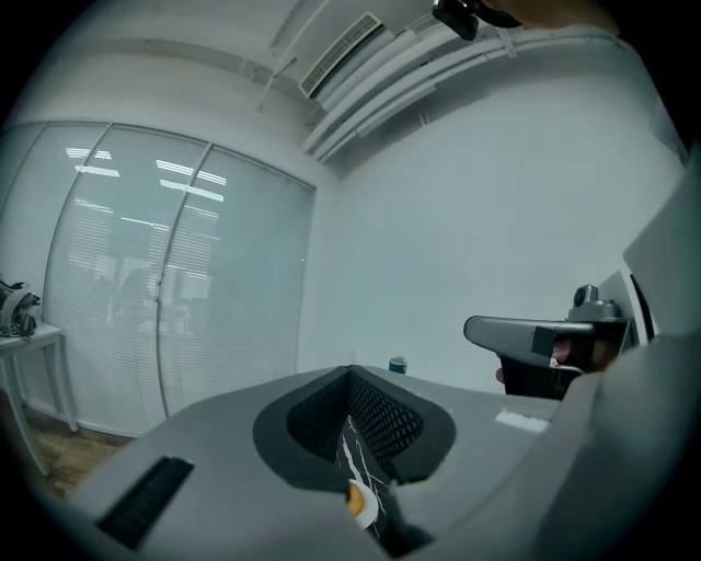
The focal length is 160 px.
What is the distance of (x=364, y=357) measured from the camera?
111.2 centimetres

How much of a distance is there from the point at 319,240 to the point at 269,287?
2.170 ft

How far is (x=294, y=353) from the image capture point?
4.513ft

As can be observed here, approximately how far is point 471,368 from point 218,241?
175.9 cm

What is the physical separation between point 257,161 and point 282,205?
49.6cm

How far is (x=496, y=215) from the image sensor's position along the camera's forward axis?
63.3 cm

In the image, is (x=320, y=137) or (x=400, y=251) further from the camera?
(x=320, y=137)

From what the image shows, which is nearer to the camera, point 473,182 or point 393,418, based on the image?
point 393,418

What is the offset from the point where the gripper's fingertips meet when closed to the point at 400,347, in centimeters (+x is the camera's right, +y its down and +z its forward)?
(29.2, 34.5, 82.3)

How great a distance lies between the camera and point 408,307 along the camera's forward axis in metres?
0.950

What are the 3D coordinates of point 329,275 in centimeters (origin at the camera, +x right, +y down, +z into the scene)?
(-20.5, -6.0, 157.1)

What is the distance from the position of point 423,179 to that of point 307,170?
1.218 meters

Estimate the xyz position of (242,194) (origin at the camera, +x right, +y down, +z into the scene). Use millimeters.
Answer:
(-904, -734, 1145)

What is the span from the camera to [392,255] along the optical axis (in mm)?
1095

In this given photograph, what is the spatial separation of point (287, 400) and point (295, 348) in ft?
4.933

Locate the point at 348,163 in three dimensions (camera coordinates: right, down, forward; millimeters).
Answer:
(-20, -1434, 1752)

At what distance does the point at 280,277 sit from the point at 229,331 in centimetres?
59.5

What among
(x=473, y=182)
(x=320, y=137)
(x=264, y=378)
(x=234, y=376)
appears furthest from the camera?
(x=320, y=137)

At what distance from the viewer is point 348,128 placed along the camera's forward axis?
121.3 centimetres

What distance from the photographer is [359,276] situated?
1286 mm

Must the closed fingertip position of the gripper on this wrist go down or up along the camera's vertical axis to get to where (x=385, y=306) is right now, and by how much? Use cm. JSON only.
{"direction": "down", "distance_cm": 10.8}

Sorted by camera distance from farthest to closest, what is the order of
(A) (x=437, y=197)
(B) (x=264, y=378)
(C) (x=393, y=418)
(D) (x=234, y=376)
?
(B) (x=264, y=378)
(D) (x=234, y=376)
(A) (x=437, y=197)
(C) (x=393, y=418)

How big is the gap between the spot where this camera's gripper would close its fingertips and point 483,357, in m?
0.821

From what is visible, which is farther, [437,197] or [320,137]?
[320,137]

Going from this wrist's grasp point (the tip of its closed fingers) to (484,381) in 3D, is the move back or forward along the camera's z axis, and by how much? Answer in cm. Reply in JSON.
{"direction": "forward", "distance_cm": 44.5}

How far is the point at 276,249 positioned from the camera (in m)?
1.343

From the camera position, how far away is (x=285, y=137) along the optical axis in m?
1.361
